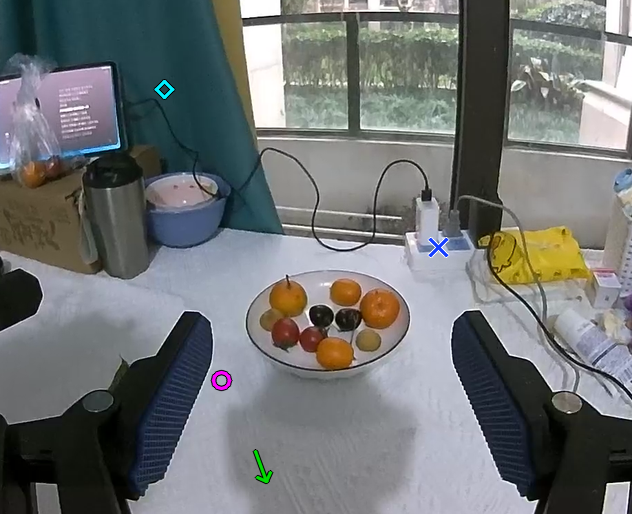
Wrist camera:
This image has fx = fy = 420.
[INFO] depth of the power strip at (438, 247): 57.8 cm
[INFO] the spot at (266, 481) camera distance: 31.2 cm
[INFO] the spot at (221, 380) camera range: 41.4 cm
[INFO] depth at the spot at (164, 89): 66.5 cm
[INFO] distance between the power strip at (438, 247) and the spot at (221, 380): 34.3 cm
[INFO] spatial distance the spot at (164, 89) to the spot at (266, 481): 63.0 cm
